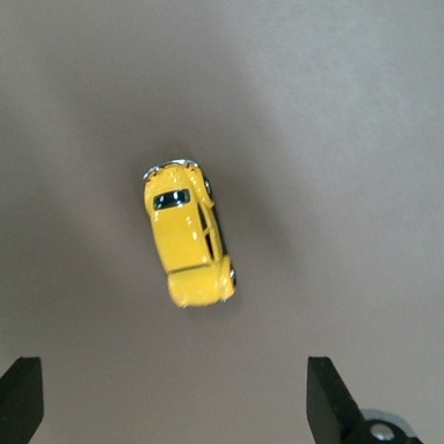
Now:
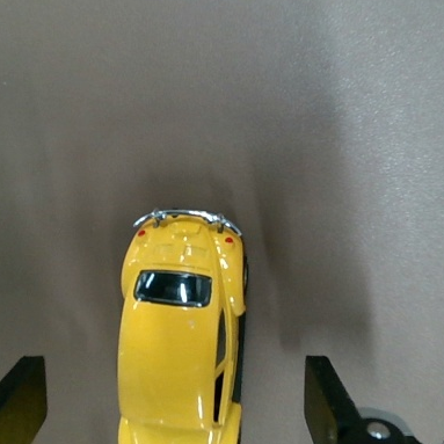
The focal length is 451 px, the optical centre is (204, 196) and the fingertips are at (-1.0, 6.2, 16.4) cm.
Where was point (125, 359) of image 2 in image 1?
[159, 242]
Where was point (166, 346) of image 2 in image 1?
[176, 227]
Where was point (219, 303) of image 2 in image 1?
[196, 200]
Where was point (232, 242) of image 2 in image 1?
[194, 170]
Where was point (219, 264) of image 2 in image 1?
[191, 182]
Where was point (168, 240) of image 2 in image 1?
[163, 178]
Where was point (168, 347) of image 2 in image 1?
[177, 228]
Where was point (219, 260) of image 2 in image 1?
[190, 180]
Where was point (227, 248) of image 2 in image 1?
[193, 174]
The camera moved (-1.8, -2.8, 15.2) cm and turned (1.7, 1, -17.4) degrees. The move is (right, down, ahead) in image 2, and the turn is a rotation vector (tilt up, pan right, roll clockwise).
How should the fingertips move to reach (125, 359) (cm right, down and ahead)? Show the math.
Same point in image 1: (159, 242)
Lens distortion: small
Without the rotation = (159, 242) rotated by (-1.7, -1, 17.4) degrees = (137, 239)
Shift in y = 239 - 359 = -120 px
Pixels from centre = 239 - 196 = 43 px
Depth = (focal length * move down - pixels from centre * move ahead) / shift = (451 * (-2.8) - 43 * 15.2) / (-120) = (-1262.8 - 653.6) / (-120) = -1916.4 / (-120) = 16.0 cm
Right of the camera = (x - centre x) * depth / focal length = (125 - 204) * 16.0 / 451 = -2.8 cm
Down from the camera = (y - centre y) * depth / focal length = (359 - 196) * 16.0 / 451 = 5.8 cm
Offset = (right, down, depth) - fingertips = (-2.8, 5.8, 16.0) - (-1.0, 6.2, 16.4) = (-1.8, -0.4, -0.4) cm
Would closing now pinch that exact spot? yes
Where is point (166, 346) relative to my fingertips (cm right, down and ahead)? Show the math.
Same point in image 1: (176, 227)
Lens distortion: small
Without the rotation = (176, 227) rotated by (-1.7, -1, 17.4) degrees = (158, 229)
Shift in y = 229 - 346 = -117 px
Pixels from centre = 229 - 196 = 33 px
Depth = (focal length * move down - pixels from centre * move ahead) / shift = (451 * (-2.8) - 33 * 15.2) / (-117) = (-1262.8 - 501.6) / (-117) = -1764.4 / (-117) = 15.1 cm
Right of the camera = (x - centre x) * depth / focal length = (166 - 204) * 15.1 / 451 = -1.3 cm
Down from the camera = (y - centre y) * depth / focal length = (346 - 196) * 15.1 / 451 = 5.0 cm
Offset = (right, down, depth) - fingertips = (-1.3, 5.0, 15.1) - (-1.0, 6.2, 16.4) = (-0.3, -1.2, -1.3) cm
Would closing now pinch that exact spot? maybe
